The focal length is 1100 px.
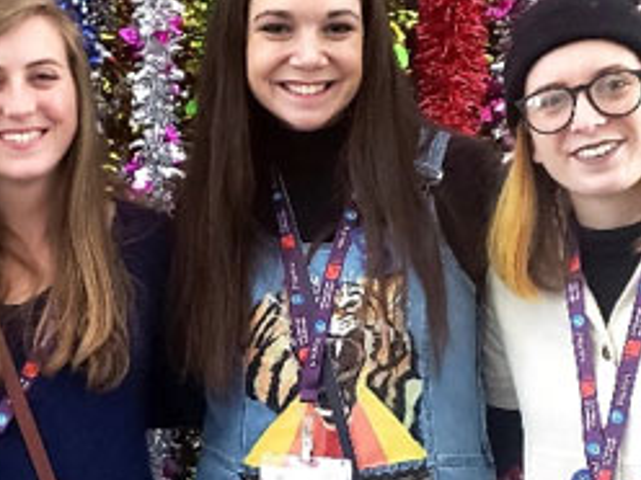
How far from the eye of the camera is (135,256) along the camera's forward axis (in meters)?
1.81

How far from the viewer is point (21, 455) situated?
161 cm

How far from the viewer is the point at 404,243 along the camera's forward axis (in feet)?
5.64

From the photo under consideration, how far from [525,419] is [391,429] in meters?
0.20

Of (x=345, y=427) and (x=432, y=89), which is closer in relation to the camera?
(x=345, y=427)

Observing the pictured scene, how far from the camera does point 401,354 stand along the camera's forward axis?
5.57 ft

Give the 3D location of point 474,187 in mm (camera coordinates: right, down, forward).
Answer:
(253, -88, 1886)

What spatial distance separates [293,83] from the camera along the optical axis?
1735 millimetres

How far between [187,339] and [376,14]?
612 millimetres

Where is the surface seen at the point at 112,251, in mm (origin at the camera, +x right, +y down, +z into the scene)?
(-338, 19, 1740)

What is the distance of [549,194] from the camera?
171 cm

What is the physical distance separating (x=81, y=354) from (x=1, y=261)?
0.78ft

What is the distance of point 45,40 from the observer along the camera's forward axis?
1.71 meters

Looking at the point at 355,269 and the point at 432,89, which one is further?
the point at 432,89

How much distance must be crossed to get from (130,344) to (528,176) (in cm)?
66

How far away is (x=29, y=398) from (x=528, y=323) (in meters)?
0.77

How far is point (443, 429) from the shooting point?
5.55 ft

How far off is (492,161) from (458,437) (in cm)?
50

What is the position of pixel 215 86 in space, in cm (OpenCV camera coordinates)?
(-18, -25, 180)

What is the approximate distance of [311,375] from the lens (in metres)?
1.66
